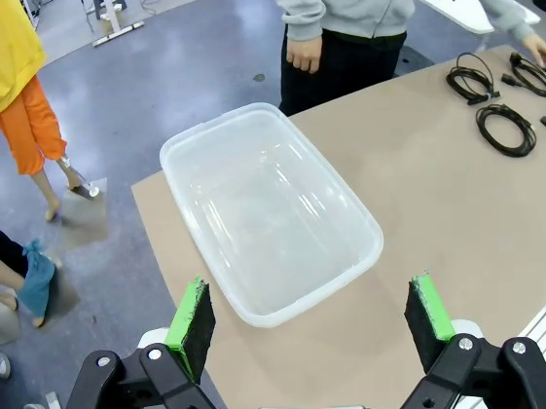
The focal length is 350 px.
Width across the translucent white container at pixel (284, 235), please. (Unit: millimetres)
Approx. 213 mm
